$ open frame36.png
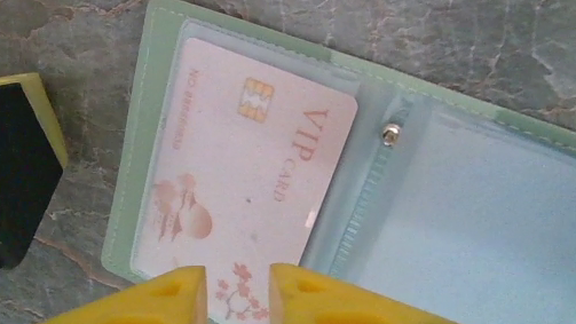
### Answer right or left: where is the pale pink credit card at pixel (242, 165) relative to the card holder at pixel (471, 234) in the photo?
left

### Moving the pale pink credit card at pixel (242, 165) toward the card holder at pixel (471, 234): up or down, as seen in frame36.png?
down

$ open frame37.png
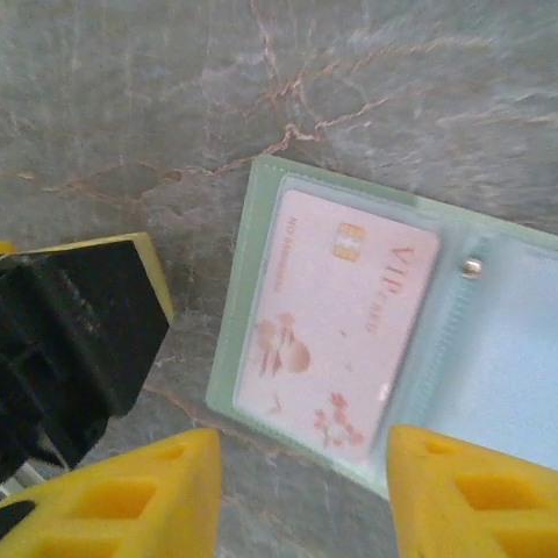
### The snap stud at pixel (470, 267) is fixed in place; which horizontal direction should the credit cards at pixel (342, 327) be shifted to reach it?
right

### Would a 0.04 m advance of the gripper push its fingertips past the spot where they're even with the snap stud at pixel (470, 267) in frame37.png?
No

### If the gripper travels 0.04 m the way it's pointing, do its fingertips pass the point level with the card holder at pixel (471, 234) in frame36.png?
Yes

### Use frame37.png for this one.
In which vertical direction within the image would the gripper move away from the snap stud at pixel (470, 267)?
down

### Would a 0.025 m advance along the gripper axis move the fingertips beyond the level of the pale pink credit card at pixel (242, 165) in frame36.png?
No

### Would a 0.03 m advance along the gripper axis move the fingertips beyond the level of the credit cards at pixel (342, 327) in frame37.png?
No

